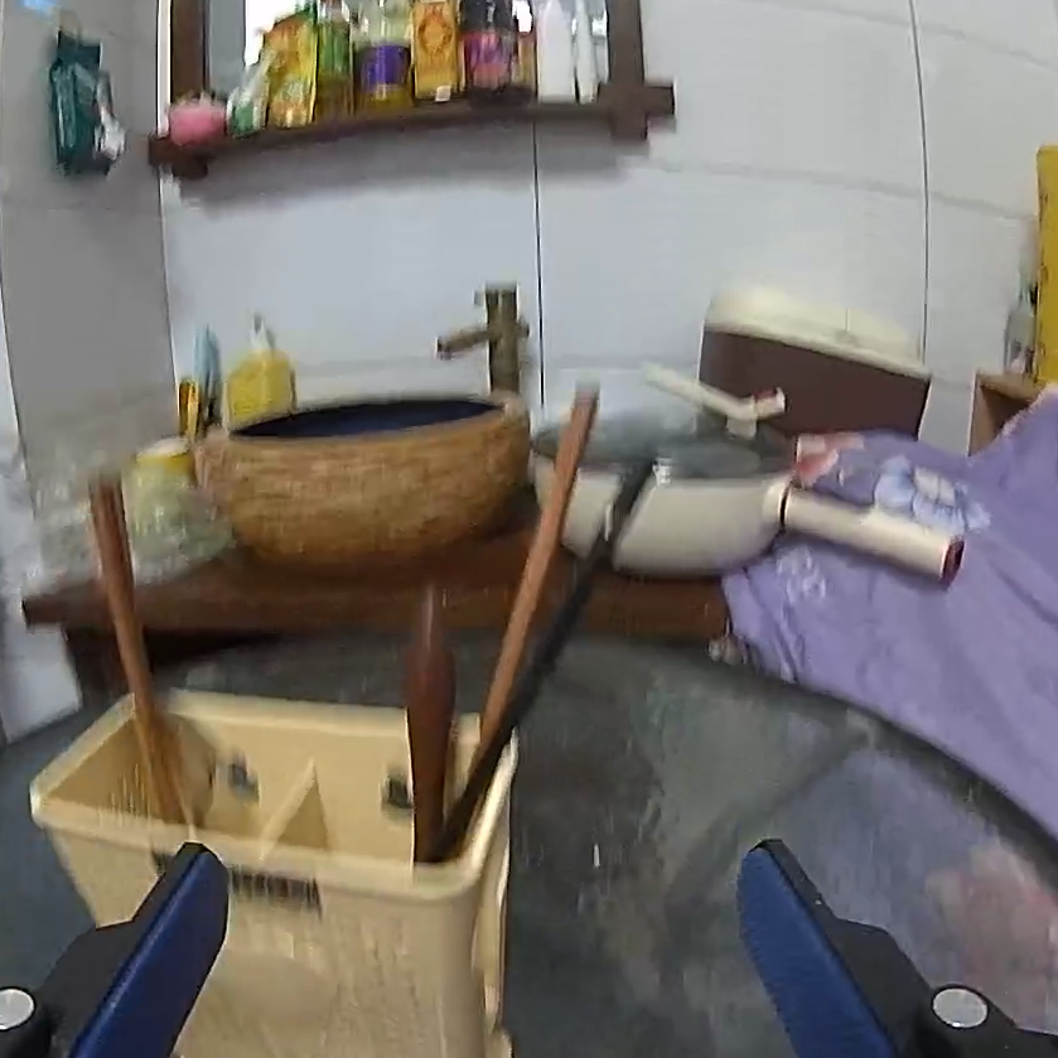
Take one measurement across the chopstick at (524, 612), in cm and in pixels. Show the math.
Physical size ≈ 11.3 cm
Edge pixels: (487, 742), (590, 386)
Apparent size = sqrt((590 - 487)^2 + (742 - 386)^2) = 371 px
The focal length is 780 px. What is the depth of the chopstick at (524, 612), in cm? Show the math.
Depth = focal length * physical size / apparent size = 780 * 11.3 / 371 = 23.8 cm
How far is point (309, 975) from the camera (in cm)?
20.8
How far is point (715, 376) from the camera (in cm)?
88.9
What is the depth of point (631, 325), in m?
1.05
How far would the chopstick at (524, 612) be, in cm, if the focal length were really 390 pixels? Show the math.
Depth = focal length * physical size / apparent size = 390 * 11.3 / 371 = 11.9 cm
